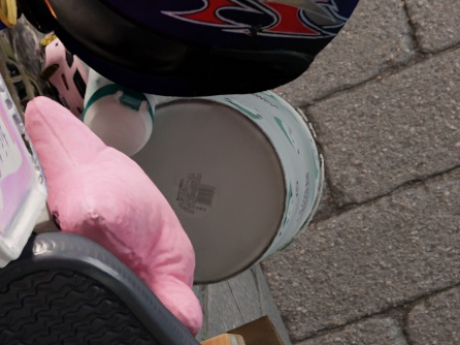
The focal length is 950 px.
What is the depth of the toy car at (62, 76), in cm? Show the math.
Opposite edges: (48, 35), (80, 117)
Real span ≈ 8.7 cm
Apparent span = √((80 − 48)² + (117 − 35)²) = 88 px
Depth = focal length × real span / apparent span = 950 × 8.7 / 88 = 93.9 cm
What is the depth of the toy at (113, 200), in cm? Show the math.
Opposite edges: (28, 102), (199, 331)
Real span ≈ 19.2 cm
Apparent span = √((199 − 28)² + (331 − 102)²) = 286 px
Depth = focal length × real span / apparent span = 950 × 19.2 / 286 = 63.8 cm
